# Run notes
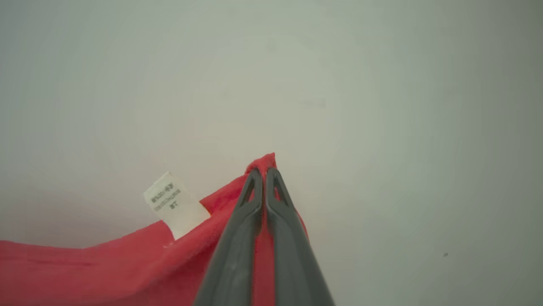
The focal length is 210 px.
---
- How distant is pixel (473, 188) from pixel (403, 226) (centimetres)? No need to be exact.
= 10
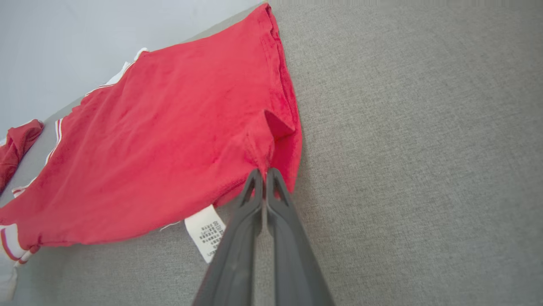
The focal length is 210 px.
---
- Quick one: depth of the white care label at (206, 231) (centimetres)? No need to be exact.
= 13
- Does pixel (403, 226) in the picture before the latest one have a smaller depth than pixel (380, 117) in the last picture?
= no
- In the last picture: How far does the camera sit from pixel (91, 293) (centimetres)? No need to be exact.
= 20
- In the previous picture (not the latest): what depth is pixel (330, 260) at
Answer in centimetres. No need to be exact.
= 24
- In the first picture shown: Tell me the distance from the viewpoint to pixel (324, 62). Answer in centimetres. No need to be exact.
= 27
